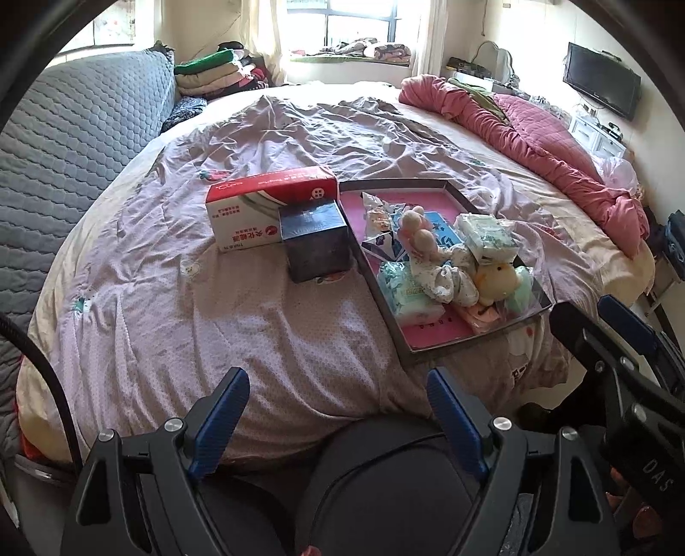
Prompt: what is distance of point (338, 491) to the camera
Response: about 16.1 cm

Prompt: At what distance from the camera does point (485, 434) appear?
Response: about 6.4 cm

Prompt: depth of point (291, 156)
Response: about 53.1 cm

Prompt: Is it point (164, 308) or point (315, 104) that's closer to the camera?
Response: point (164, 308)

